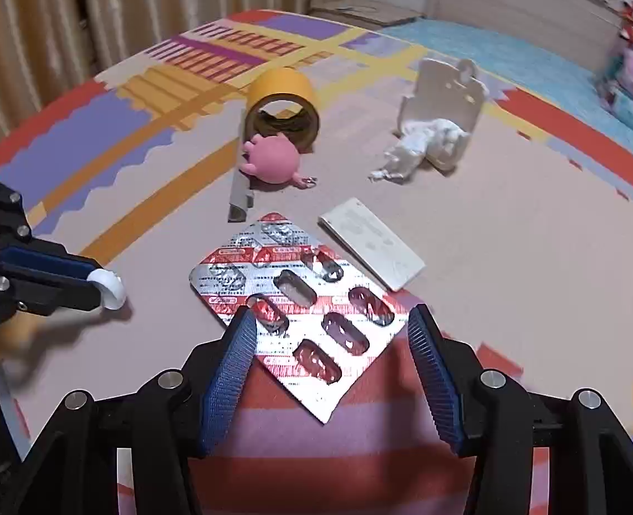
**In the actual world, the blister pack near [295, 303] is how far from the point at [604, 88]? A rough figure will do. Don't use digits.**
sixty-four inches

**In the actual world, the point at [512, 102] is how far from the point at [309, 168]? A rough figure will do. Don't use digits.**
nine inches

**In the actual world, the point at [92, 199] is how far from the point at [258, 231]? A rough figure will do. Don't use digits.**
five inches

